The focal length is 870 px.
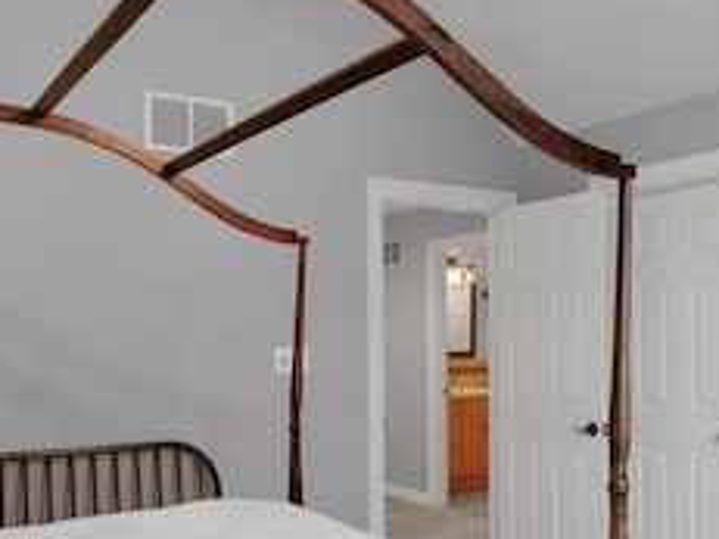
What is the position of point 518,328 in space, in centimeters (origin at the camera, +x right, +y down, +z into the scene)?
(83, 32, 447)

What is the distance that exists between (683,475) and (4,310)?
289 cm

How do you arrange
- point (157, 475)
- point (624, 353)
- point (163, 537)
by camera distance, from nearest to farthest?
1. point (624, 353)
2. point (163, 537)
3. point (157, 475)

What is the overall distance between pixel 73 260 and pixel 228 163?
778mm

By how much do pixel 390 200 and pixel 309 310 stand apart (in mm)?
720

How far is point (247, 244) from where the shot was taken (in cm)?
377

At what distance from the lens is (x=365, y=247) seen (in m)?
4.10

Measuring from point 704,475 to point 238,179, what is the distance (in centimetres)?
239

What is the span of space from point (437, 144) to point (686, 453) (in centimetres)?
189

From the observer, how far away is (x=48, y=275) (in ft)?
11.1

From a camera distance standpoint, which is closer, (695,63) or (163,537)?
(163,537)

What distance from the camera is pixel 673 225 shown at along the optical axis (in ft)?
12.7

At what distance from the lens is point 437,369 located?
6748mm

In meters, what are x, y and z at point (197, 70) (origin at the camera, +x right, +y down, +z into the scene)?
(-0.68, -0.83, 3.79)

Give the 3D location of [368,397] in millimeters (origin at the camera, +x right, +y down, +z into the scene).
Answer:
(50, 606, 4017)

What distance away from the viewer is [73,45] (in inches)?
140

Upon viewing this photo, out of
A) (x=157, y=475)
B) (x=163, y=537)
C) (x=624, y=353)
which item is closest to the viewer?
(x=624, y=353)

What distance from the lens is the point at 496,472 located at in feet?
14.9

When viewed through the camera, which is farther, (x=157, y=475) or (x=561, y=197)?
(x=561, y=197)

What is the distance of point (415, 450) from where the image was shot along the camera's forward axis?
22.5 ft

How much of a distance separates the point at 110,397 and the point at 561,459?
213cm

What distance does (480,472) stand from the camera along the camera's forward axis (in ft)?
24.1
